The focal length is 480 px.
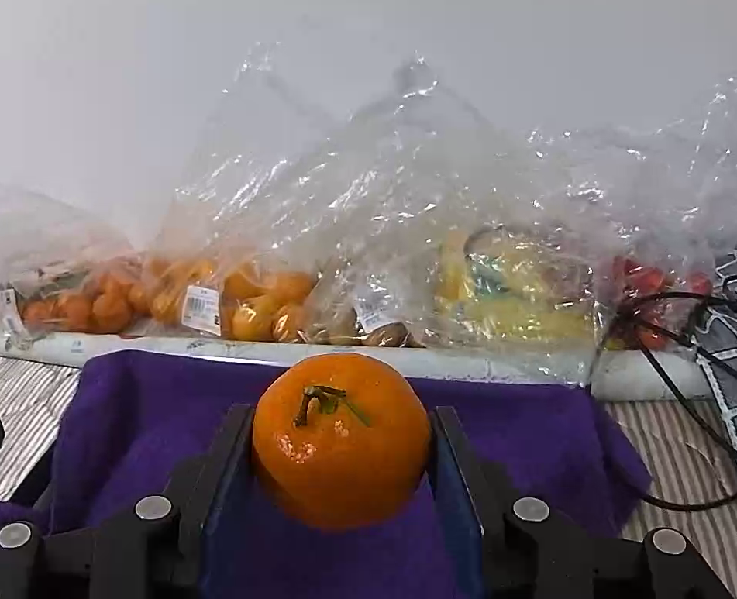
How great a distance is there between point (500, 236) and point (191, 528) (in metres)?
0.30

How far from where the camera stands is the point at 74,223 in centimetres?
38.7

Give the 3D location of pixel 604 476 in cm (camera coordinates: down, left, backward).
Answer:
(8.8, -11.9, -20.7)

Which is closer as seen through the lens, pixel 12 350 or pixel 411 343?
pixel 411 343

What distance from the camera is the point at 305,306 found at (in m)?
0.38

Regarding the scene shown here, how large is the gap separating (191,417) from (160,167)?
26.0cm

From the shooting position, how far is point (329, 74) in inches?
14.73

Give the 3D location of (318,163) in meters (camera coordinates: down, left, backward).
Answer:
(-0.111, 0.041, -0.380)

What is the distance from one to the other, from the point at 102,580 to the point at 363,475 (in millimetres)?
56

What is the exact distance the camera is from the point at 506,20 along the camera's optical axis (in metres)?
0.33

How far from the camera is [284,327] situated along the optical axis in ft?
1.22

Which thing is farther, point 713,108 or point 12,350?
point 12,350

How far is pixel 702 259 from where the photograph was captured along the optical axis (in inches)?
12.48

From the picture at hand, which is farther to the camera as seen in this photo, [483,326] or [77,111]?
[77,111]

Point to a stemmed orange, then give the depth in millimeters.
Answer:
(341, 439), 95 millimeters

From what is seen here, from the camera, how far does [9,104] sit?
41.0cm

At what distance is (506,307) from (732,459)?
19.1 centimetres

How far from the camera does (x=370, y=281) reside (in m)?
0.35
